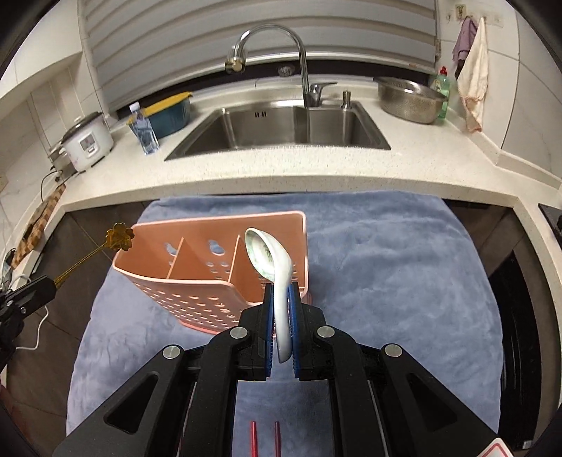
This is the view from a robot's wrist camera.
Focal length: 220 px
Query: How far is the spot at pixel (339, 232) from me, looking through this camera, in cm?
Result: 33.7
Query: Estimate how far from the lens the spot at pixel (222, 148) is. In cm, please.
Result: 78.5
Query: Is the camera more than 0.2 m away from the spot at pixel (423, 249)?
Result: yep
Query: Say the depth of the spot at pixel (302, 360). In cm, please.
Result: 7.0
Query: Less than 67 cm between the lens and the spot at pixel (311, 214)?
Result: yep
